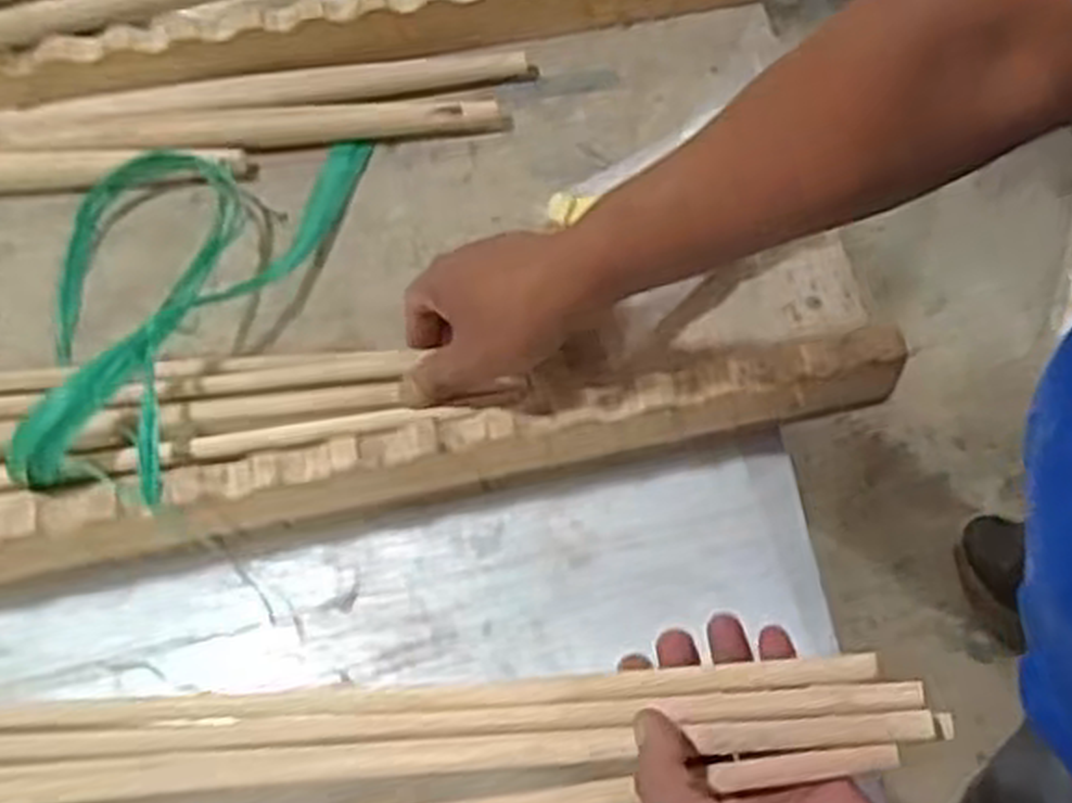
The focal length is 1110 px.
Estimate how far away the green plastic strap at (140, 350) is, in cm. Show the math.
Edges: (9, 476), (372, 145)
Physical size: about 29.8 cm
Apparent size = sqrt((372 - 9)^2 + (476 - 145)^2) = 491 px
Distance = focal length * physical size / apparent size = 1110 * 29.8 / 491 = 67.4 cm
